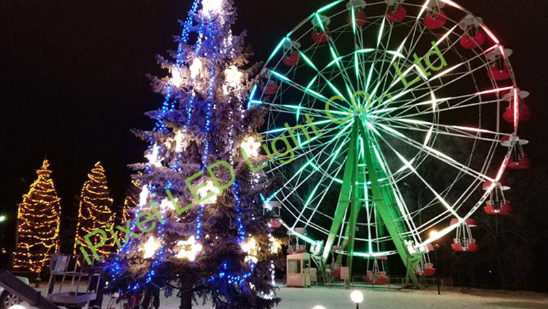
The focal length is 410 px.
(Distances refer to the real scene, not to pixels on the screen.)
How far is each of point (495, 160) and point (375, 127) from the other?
15.2 m

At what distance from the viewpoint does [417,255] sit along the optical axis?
19.5m

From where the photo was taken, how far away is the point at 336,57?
1812 centimetres

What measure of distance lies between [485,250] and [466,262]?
1419mm

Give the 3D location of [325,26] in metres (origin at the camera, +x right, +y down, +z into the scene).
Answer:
(2.27, -5.60, 18.06)

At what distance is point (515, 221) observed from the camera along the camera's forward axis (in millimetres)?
25328

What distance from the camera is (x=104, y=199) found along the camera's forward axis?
92.3ft

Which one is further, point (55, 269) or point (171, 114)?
point (171, 114)

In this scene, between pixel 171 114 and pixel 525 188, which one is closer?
pixel 171 114

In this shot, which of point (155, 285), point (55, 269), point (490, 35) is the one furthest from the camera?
point (490, 35)

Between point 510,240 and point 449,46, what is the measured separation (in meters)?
16.0

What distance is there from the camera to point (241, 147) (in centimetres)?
755

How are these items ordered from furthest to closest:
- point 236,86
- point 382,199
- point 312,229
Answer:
point 312,229 → point 382,199 → point 236,86

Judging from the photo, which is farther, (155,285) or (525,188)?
(525,188)

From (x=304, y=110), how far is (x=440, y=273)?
19399 mm

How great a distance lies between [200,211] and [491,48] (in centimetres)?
1380

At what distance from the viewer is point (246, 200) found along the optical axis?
23.8 feet

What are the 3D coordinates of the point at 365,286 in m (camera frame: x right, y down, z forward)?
(5.16, 7.44, 23.25)

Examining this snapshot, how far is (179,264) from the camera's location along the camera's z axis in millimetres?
6484

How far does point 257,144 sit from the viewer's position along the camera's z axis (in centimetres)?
789

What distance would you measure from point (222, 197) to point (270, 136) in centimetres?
1224

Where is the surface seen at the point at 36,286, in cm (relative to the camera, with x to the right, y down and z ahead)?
(-1107, 616, 1925)

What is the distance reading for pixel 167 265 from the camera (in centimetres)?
650
